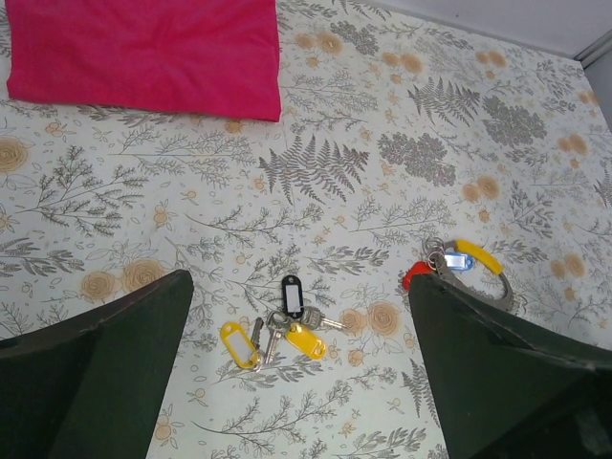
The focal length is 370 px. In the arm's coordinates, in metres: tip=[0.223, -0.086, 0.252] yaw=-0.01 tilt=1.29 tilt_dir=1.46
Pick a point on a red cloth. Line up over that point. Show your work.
Red cloth: at (203, 56)
Where the gripper would land: (218, 344)
Offset right in the image ≈ -0.052 m
Offset up in the image ≈ 0.331 m
Image right, in the arm's axes = (cos(yaw), sin(yaw)) = (cos(-0.01), sin(-0.01)) = (1.000, -0.010)
Image up, in the arm's axes = (-sin(yaw), cos(yaw)) = (0.010, 1.000)
Move = offset right × image right + offset up × image up = -0.052 × (1.000, -0.010) + 0.331 × (0.010, 1.000) = (-0.049, 0.332) m
Goal = tip + move = (0.223, -0.086) + (-0.049, 0.332) = (0.174, 0.246) m
Length of the move = √((-0.049)² + 0.332²) = 0.336 m
Lined up before the move (within 0.02 m)? 0.336 ≥ 0.02, so no
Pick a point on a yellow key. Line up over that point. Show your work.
Yellow key: at (300, 337)
Where the gripper would land: (218, 344)
Offset right in the image ≈ 0.082 m
Offset up in the image ≈ 0.010 m
Image right, in the arm's axes = (cos(yaw), sin(yaw)) = (cos(-0.01), sin(-0.01)) = (1.000, -0.010)
Image up, in the arm's axes = (-sin(yaw), cos(yaw)) = (0.010, 1.000)
Move = offset right × image right + offset up × image up = 0.082 × (1.000, -0.010) + 0.010 × (0.010, 1.000) = (0.082, 0.009) m
Goal = tip + move = (0.223, -0.086) + (0.082, 0.009) = (0.305, -0.077) m
Length of the move = √(0.082² + 0.009²) = 0.082 m
Lined up before the move (within 0.02 m)? 0.082 ≥ 0.02, so no
